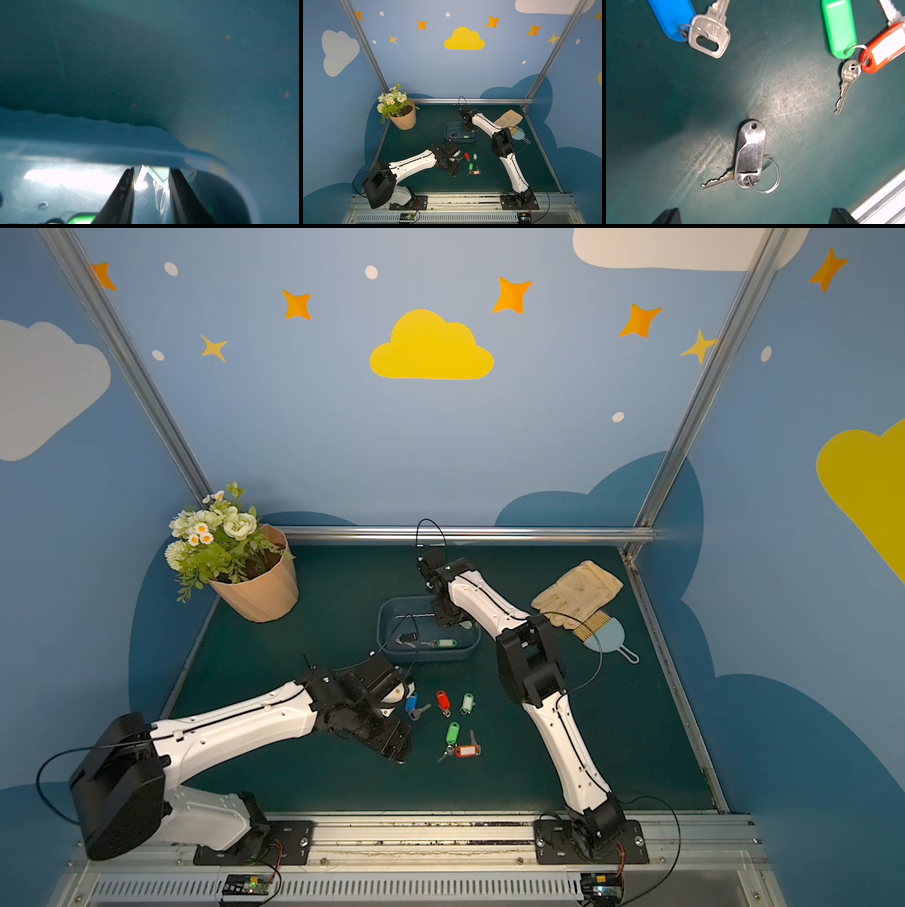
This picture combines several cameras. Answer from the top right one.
the glossy black-tagged key seen at (748, 152) ahead of fingertips along the gripper's pointing direction: 6 cm
